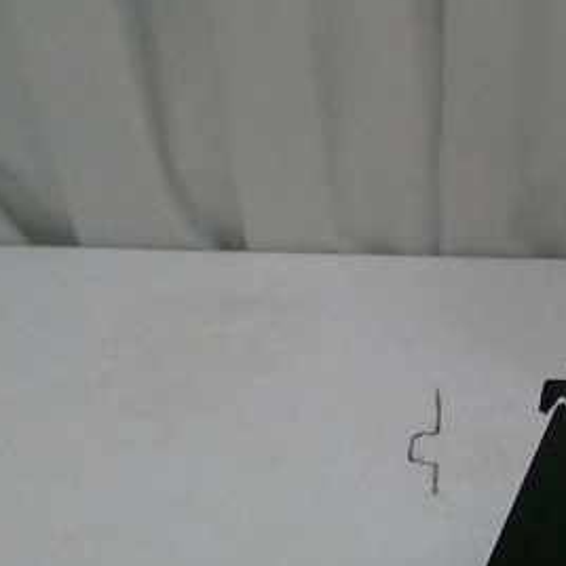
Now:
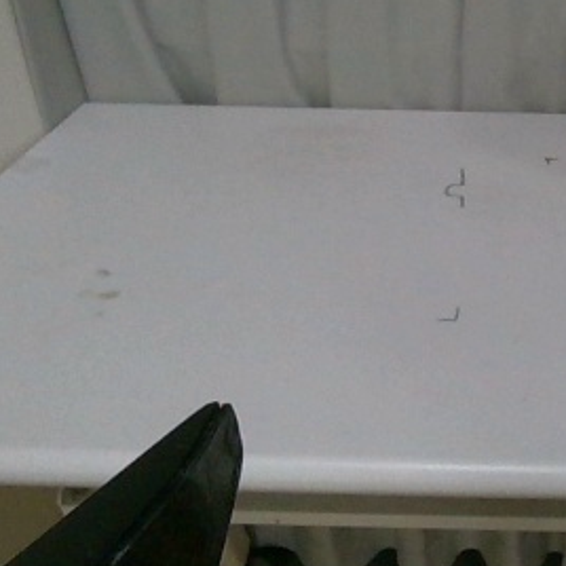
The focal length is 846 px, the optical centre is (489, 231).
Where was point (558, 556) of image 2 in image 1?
out of view
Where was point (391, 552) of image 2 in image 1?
out of view
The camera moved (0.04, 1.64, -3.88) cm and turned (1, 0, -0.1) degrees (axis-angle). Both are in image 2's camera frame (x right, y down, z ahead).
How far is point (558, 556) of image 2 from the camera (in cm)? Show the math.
In image 1: out of view, so can't triangulate
Estimated depth: about 93.3 cm
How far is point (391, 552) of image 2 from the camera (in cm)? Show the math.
In image 1: out of view, so can't triangulate
Estimated depth: about 95.0 cm
